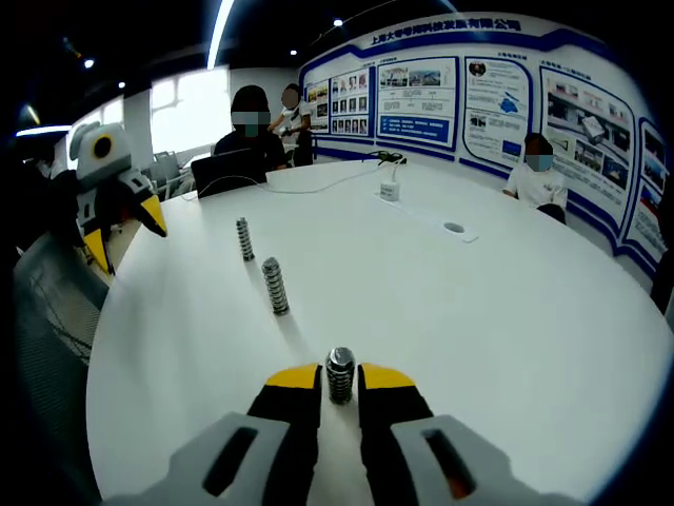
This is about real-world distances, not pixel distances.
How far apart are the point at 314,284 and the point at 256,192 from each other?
425 millimetres

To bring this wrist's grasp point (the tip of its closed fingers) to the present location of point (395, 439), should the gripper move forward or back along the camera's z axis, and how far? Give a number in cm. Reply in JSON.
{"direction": "back", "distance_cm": 7.9}

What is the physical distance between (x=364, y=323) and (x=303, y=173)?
2.145ft

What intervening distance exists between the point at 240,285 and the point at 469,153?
221.4 centimetres

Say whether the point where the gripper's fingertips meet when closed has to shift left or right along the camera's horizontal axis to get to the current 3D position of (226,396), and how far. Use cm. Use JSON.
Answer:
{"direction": "left", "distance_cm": 8.8}

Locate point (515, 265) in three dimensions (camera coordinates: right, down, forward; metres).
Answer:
(0.277, 0.007, 0.271)

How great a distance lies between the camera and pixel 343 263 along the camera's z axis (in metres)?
0.27

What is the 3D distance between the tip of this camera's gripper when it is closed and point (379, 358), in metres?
0.05

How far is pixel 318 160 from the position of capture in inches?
156.16

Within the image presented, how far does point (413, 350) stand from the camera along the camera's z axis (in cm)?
16.7

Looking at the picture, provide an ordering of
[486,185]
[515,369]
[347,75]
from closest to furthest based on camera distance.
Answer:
[515,369] < [486,185] < [347,75]

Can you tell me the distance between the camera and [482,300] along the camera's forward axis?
0.694 ft

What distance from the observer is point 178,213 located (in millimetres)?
459

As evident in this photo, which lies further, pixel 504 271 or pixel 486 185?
pixel 486 185

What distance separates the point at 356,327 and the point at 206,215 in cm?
42.6

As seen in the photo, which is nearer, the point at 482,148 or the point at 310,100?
the point at 482,148

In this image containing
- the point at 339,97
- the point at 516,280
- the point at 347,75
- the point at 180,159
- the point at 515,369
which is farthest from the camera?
the point at 180,159

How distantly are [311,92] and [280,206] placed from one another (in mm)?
4327

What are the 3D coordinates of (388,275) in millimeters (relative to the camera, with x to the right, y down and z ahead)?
(55, 17, 253)

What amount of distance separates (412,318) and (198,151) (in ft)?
15.56

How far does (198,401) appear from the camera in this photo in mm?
118

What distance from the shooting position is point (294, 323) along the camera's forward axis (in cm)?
19.3

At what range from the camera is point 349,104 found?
2.73 meters

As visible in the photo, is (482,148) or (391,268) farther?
(482,148)

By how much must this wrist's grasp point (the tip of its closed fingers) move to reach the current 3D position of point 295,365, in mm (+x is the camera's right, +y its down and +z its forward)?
(-39, 19, 31)

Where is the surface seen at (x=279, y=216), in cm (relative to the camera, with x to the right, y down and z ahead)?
(-11.3, -8.2, 39.7)

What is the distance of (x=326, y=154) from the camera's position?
368.2 cm
